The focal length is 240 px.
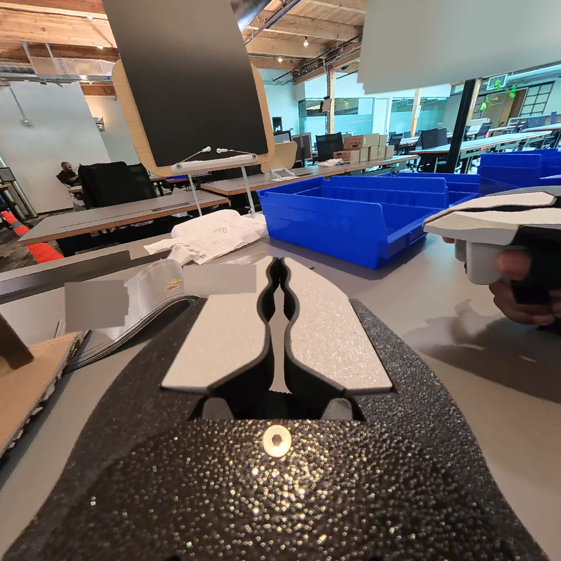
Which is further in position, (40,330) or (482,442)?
(40,330)

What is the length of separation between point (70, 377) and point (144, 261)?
0.297 meters

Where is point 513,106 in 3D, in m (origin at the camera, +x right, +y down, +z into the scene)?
(4.915, -3.676, 4.965)

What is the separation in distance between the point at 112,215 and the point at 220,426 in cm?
199.4

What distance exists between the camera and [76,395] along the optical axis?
0.214m

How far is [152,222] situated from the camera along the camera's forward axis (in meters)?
1.747

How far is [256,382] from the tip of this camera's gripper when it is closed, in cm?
8.4

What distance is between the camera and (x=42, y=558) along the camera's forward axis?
36 millimetres

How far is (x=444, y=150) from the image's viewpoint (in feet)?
10.721

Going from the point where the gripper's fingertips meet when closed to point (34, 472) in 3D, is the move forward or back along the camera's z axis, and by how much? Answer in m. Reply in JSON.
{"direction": "forward", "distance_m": 0.020}

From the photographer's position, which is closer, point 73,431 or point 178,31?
point 73,431

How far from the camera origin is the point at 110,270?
0.457m

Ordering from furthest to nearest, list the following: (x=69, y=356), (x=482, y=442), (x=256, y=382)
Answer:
1. (x=69, y=356)
2. (x=482, y=442)
3. (x=256, y=382)

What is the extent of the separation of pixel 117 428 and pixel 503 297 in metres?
0.292

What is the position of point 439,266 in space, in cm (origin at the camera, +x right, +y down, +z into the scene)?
(23.7, -2.1, 35.1)

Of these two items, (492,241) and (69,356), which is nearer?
(492,241)

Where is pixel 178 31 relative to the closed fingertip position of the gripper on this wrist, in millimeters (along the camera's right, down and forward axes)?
(-230, -552, 392)

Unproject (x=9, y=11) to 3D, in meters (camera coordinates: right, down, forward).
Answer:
(-4.255, -4.227, 3.700)

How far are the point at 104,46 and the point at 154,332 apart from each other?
7.074 metres

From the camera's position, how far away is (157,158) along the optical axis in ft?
1.774

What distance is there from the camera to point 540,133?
3.719 m

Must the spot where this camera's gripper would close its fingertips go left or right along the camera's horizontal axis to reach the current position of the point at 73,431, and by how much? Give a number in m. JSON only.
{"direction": "left", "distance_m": 0.162}

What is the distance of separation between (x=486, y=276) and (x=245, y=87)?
0.675m

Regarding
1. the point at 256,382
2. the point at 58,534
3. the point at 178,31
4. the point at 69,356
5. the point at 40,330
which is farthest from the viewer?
the point at 178,31

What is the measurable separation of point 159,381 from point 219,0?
2.893 ft

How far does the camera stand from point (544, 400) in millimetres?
172

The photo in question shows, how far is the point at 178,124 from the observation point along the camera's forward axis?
21.49 inches
